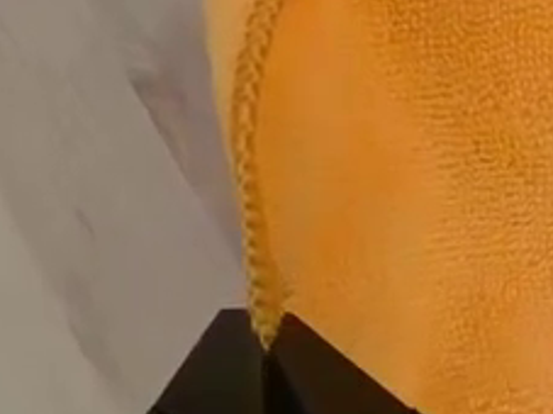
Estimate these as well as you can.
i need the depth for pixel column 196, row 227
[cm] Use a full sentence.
In this image, the depth of pixel column 196, row 227 is roughly 17.9 centimetres.
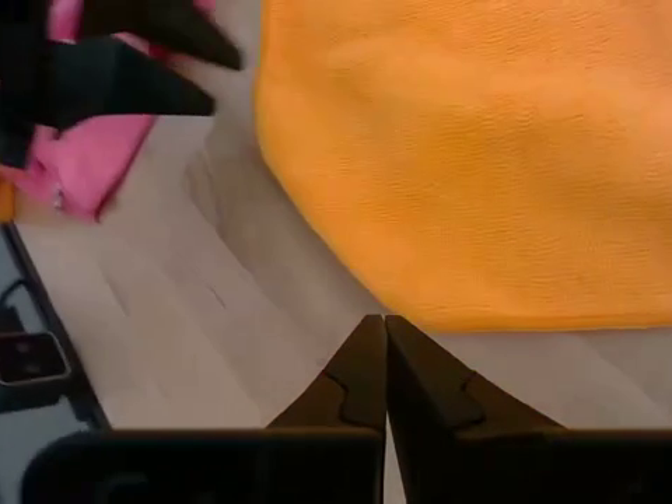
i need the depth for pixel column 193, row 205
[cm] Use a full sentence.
In this image, the depth of pixel column 193, row 205 is roughly 28.5 centimetres.
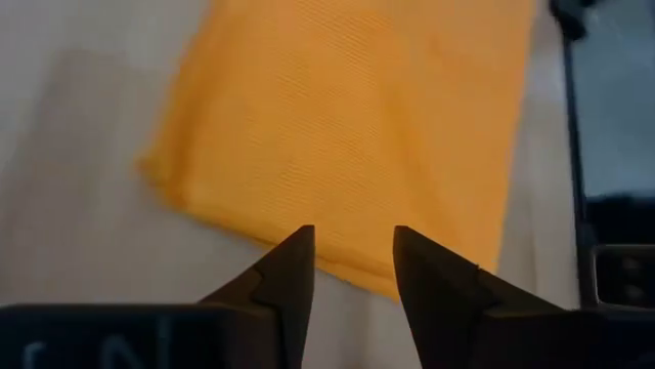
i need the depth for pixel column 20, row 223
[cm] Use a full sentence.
In this image, the depth of pixel column 20, row 223 is roughly 9.9 centimetres.
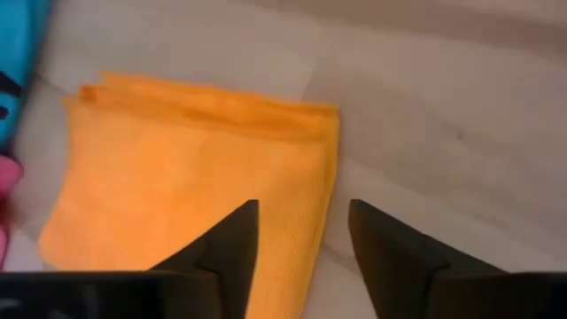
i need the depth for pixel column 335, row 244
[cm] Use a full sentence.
In this image, the depth of pixel column 335, row 244 is roughly 15.7 centimetres.
